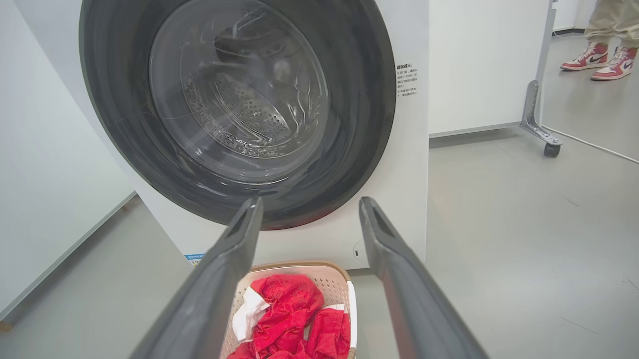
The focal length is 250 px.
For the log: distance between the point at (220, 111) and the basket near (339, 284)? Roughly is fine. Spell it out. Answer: forty-two centimetres
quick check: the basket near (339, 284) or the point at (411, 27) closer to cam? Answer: the point at (411, 27)
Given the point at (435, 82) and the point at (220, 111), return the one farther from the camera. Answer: the point at (435, 82)
